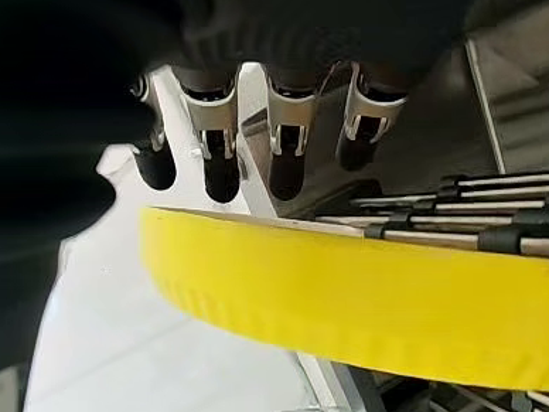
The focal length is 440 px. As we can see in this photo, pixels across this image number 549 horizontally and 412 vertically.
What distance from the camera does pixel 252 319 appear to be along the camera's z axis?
113 millimetres

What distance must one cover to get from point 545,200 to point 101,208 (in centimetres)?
18.8

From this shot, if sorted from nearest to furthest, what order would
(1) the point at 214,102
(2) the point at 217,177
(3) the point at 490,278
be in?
(3) the point at 490,278 < (1) the point at 214,102 < (2) the point at 217,177

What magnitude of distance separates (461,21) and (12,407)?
0.338 ft

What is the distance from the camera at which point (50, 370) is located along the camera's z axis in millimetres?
402

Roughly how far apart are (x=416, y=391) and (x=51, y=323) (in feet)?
1.105

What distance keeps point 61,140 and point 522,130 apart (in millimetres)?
448

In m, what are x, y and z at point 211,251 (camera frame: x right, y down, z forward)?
(-0.017, 0.012, 0.117)

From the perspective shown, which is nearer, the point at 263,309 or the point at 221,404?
the point at 263,309

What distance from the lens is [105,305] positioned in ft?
1.367

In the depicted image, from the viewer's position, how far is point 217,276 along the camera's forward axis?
117mm

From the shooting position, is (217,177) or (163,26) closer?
(163,26)

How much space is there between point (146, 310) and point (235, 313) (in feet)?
1.134

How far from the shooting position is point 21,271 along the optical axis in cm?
5.9

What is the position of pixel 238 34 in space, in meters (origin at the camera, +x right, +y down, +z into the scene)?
(-0.006, -0.029, 0.079)

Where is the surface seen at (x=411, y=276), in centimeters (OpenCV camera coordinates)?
(2.9, 1.6, 9.7)

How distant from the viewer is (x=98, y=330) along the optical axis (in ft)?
1.363

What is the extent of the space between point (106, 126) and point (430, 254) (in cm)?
6.8

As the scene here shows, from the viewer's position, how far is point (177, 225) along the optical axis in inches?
4.88

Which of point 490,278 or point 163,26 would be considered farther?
point 490,278

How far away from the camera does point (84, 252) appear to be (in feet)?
1.340

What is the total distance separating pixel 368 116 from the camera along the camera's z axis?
0.154 m

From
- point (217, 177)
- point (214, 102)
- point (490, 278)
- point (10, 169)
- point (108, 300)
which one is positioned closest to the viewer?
point (10, 169)
